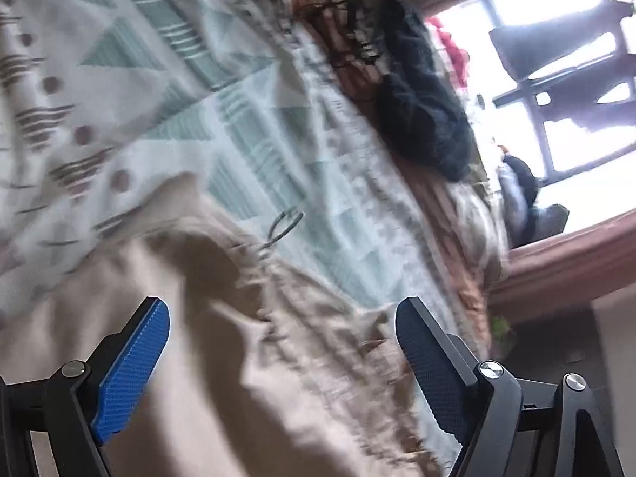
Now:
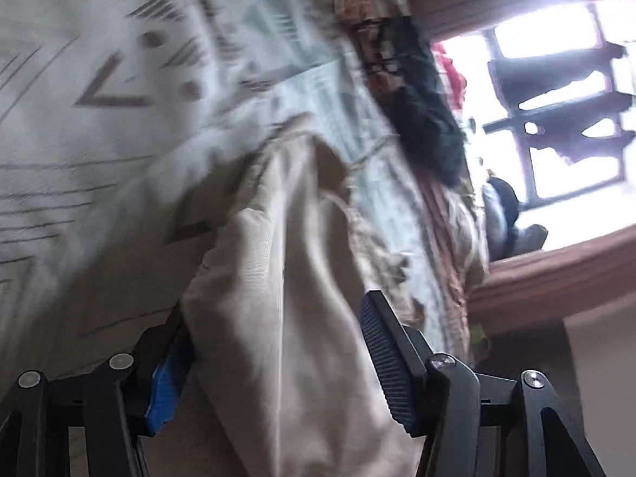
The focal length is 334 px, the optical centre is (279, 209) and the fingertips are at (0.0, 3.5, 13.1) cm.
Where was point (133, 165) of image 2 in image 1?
out of view
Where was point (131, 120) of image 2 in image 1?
out of view
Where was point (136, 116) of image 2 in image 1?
out of view
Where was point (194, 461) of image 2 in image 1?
out of view
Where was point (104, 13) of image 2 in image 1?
out of view
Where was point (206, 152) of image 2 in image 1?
out of view
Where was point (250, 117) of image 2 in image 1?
[49, 234]
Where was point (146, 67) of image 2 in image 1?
out of view
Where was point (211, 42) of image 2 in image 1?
[7, 127]
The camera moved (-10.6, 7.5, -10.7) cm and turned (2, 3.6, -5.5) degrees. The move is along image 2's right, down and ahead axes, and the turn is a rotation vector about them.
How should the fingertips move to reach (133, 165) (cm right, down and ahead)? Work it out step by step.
Same point in image 1: out of view, so can't triangulate
Estimated depth ≈ 14.4 cm
Right of the camera ≈ -6.8 cm
Down from the camera ≈ -2.1 cm
Offset = (right, down, depth) - fingertips = (-6.8, -2.1, 14.4) - (0.0, 3.5, 13.1) = (-6.8, -5.6, 1.3) cm
Is that point where the fingertips would close? no
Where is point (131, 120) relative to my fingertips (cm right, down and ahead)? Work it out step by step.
Same point in image 1: out of view, so can't triangulate
Estimated depth ≈ 15.0 cm
Right of the camera ≈ -7.4 cm
Down from the camera ≈ -4.5 cm
Offset = (right, down, depth) - fingertips = (-7.4, -4.5, 15.0) - (0.0, 3.5, 13.1) = (-7.4, -8.0, 1.9) cm
Is that point where the fingertips would close? no
